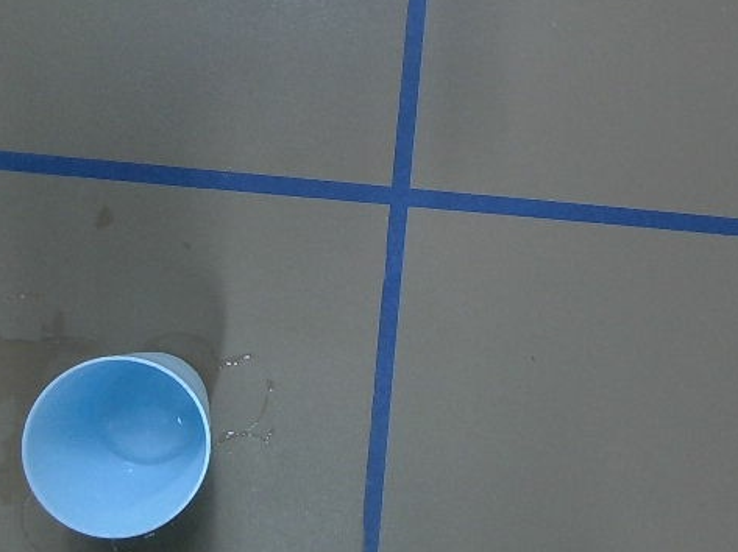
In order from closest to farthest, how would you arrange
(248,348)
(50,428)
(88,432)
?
(50,428) → (88,432) → (248,348)

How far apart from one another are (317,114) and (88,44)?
12.5cm

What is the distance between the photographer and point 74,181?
376mm

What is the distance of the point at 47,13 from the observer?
37.0cm

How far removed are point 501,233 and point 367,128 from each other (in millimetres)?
95

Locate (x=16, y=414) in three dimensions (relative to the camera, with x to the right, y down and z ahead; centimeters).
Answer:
(-18.7, 7.3, 38.0)

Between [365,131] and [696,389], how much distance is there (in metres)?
0.241

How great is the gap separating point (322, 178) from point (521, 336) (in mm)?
142

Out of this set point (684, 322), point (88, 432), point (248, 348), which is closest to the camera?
point (88, 432)

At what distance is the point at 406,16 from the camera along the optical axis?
1.284 ft

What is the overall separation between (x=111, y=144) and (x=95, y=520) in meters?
0.188

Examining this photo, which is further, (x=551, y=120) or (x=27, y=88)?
(x=551, y=120)

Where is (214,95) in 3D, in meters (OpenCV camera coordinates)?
(-0.082, -0.096, 0.382)

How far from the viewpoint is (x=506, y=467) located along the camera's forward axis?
410mm

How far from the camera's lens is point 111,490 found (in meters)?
0.343

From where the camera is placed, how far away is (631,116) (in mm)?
408

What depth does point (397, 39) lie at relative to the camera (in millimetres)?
391

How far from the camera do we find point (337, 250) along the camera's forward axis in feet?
1.290

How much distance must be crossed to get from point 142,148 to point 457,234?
0.176 m

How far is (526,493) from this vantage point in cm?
41.2

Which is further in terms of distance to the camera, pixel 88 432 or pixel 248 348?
pixel 248 348

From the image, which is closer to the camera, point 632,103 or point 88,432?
point 88,432

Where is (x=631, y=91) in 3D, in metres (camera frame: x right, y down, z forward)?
(0.148, -0.105, 0.408)
